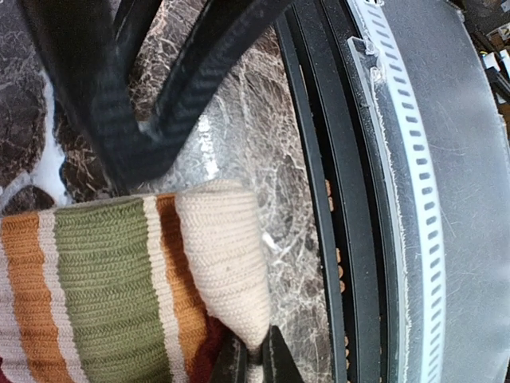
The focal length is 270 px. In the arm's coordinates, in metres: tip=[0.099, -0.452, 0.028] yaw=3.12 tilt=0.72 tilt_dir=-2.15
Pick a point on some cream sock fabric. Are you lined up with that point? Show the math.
Cream sock fabric: pixel (217, 211)
Going straight down, the gripper lands at: (237, 323)
Gap right in the picture ≈ -0.017 m
Gap up in the picture ≈ 0.044 m
Picture right, in the arm's axes = (cos(yaw), sin(yaw)) = (cos(3.12), sin(3.12)) = (-1.000, 0.022)
Picture up, in the arm's axes = (-sin(yaw), cos(yaw)) = (-0.022, -1.000)
Move = gap right × picture right + gap up × picture up = -0.017 × (-1.000, 0.022) + 0.044 × (-0.022, -1.000) = (0.016, -0.044) m
Goal = tip + move = (0.099, -0.452) + (0.016, -0.044) = (0.115, -0.496) m
Length of the move = √(0.016² + (-0.044)²) = 0.047 m
Lined up (within 0.02 m)? 0.047 ≥ 0.02, so no
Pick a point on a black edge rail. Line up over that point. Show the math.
Black edge rail: pixel (343, 167)
Going straight down, the gripper lands at: (237, 323)
Gap right in the picture ≈ 0.061 m
Gap up in the picture ≈ 0.071 m
Picture right, in the arm's axes = (cos(yaw), sin(yaw)) = (cos(3.12), sin(3.12)) = (-1.000, 0.022)
Picture up, in the arm's axes = (-sin(yaw), cos(yaw)) = (-0.022, -1.000)
Move = gap right × picture right + gap up × picture up = 0.061 × (-1.000, 0.022) + 0.071 × (-0.022, -1.000) = (-0.063, -0.070) m
Goal = tip + move = (0.099, -0.452) + (-0.063, -0.070) = (0.036, -0.522) m
Length of the move = √((-0.063)² + (-0.070)²) = 0.094 m
Lined up to begin with (within 0.02 m)? 0.094 ≥ 0.02, so no
